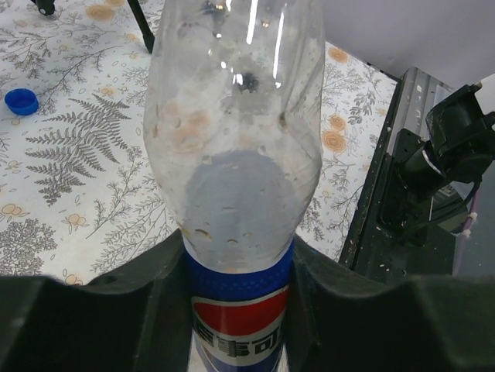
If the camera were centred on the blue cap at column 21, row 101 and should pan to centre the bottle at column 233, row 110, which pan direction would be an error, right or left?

left

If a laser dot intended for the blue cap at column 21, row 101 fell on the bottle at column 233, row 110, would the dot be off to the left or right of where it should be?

right

